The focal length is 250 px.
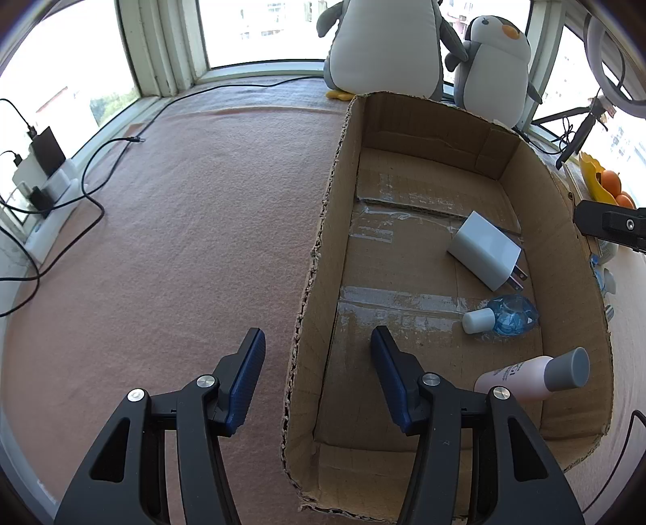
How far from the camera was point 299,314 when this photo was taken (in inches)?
2.98

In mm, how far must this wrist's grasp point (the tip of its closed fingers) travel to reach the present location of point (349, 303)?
25

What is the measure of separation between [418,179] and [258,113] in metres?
0.221

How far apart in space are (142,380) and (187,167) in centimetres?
20.3

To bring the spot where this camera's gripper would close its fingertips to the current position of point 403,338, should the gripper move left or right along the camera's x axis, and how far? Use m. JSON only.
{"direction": "right", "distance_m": 0.047}

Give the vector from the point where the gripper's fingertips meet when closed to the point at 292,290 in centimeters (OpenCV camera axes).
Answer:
(-1.6, -2.1, 1.8)

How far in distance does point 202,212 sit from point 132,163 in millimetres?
181

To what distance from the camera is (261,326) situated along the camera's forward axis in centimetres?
13.7

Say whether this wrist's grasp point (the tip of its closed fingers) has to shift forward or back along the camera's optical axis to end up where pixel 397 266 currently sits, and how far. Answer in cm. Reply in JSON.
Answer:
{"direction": "forward", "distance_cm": 2.2}

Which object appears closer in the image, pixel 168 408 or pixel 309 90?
pixel 168 408

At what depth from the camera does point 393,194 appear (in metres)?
0.183

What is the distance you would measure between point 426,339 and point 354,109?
0.542 feet

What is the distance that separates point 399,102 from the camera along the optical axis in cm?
17.5

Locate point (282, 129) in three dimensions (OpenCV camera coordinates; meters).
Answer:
(-0.042, -0.156, 0.246)

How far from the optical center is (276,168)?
0.681ft

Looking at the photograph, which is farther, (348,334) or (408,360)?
(348,334)

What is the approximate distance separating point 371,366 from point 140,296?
0.161 meters

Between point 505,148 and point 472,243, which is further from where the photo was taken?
point 505,148

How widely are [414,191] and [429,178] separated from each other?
2.8 cm

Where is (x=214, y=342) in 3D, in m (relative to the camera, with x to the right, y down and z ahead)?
(-0.061, 0.043, 0.132)

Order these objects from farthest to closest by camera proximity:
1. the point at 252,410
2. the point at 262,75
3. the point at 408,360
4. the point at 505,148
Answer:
1. the point at 262,75
2. the point at 505,148
3. the point at 252,410
4. the point at 408,360

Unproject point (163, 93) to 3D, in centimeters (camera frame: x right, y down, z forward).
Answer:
(-33.0, -37.1, 35.1)

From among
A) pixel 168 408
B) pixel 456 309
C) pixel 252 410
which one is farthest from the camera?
pixel 456 309

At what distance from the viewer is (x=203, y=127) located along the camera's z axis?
0.261 m

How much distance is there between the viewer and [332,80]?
28.9 cm

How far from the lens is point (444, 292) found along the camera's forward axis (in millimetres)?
142

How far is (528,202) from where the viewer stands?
0.156m
